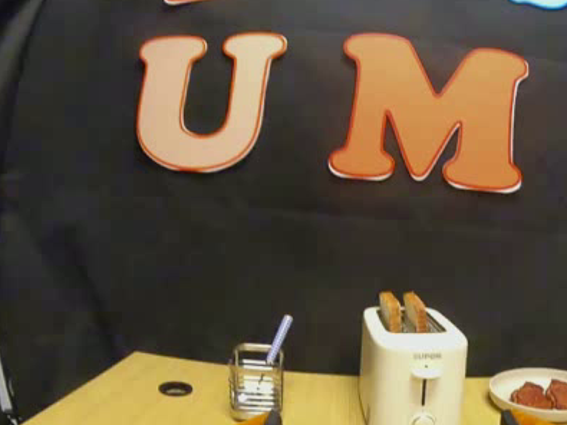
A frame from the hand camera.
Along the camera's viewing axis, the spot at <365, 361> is 56.2 cm out.
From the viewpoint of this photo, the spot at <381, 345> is 49.2 cm away.
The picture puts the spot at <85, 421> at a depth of 49.9 cm.
